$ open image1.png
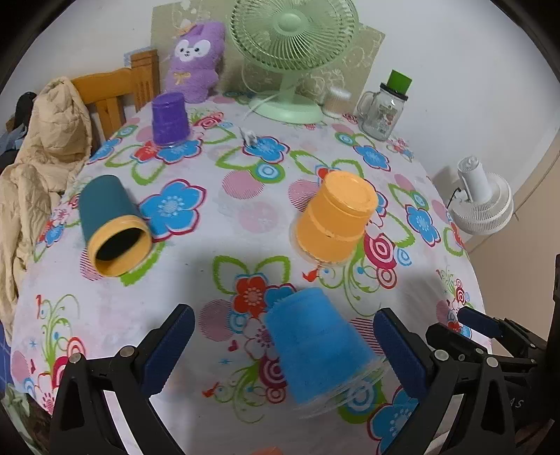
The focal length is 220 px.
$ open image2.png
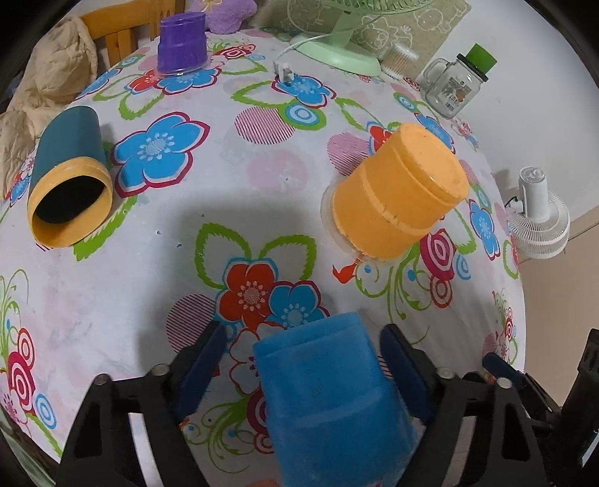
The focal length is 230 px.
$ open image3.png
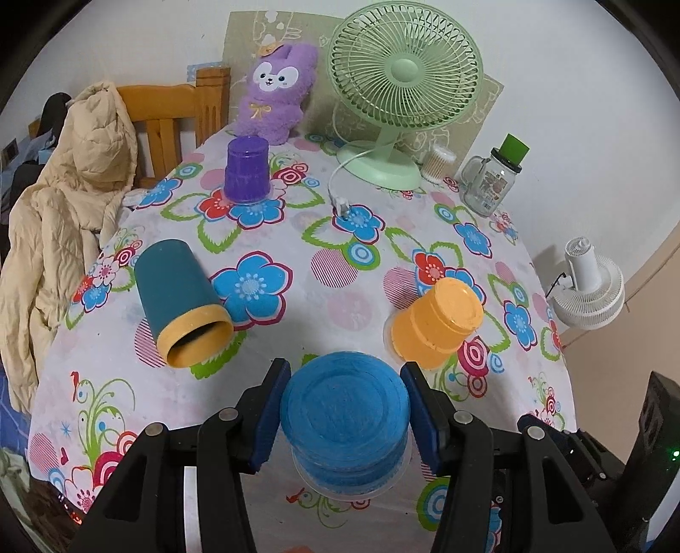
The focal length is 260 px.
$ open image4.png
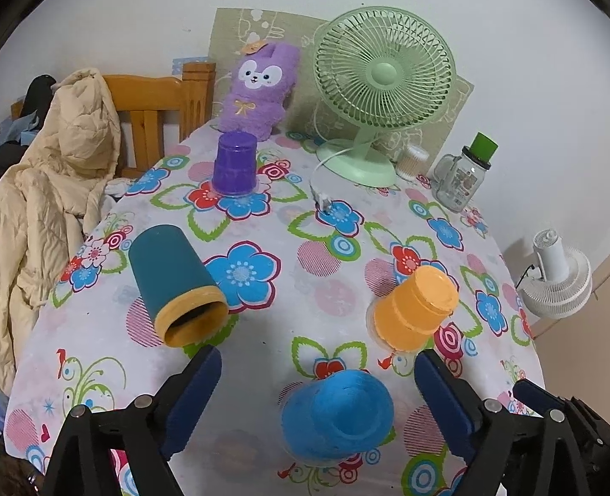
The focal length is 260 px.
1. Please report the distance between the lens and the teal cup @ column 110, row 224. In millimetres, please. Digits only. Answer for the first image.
136
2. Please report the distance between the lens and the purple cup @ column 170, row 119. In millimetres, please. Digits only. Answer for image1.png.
251
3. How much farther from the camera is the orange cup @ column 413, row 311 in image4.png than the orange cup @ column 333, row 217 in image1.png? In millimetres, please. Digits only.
37
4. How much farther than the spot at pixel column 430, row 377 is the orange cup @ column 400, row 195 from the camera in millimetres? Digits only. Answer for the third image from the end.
36
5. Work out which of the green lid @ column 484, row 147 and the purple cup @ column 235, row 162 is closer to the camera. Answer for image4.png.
purple cup
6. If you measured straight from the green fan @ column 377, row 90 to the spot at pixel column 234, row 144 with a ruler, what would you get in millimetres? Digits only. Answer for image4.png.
215
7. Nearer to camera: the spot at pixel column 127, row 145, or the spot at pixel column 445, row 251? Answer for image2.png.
spot at pixel column 127, row 145
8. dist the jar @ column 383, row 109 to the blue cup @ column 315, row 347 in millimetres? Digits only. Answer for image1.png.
503
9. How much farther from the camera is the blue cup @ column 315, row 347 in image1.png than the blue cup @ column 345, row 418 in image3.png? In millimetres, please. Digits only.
32
